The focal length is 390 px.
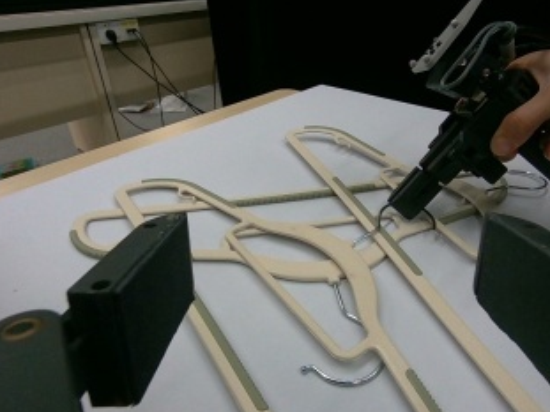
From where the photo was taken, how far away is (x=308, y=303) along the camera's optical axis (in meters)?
0.262

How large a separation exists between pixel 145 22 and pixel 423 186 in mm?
1655

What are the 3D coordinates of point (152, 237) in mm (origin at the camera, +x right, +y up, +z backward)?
(-26, -7, -86)

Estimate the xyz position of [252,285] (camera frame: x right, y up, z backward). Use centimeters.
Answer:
(-1.6, -5.7, -27.9)

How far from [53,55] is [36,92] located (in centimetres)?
15.5

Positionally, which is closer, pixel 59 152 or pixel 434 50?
pixel 434 50

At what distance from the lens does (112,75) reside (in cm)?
164.0

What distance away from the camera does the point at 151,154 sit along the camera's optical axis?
478 mm

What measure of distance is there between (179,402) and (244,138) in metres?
0.357

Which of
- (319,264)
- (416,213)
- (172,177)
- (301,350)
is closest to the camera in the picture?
(301,350)

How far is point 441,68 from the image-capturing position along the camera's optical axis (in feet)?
0.987

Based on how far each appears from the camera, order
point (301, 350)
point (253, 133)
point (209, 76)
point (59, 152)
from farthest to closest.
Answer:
point (59, 152)
point (209, 76)
point (253, 133)
point (301, 350)

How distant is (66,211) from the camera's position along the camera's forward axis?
0.378 meters

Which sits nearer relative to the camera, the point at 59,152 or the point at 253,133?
the point at 253,133

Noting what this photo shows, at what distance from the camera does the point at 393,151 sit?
455mm

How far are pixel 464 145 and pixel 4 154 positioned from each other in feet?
7.826

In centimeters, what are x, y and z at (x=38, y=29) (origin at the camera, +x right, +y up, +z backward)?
(-84.0, 63.0, -141.9)

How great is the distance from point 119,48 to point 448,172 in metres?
1.639

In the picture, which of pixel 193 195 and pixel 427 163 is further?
pixel 193 195

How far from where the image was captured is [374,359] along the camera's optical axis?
22.2cm

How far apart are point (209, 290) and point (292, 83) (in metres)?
1.186

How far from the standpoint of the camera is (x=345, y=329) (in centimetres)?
24.1

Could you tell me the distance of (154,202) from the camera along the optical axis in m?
0.384
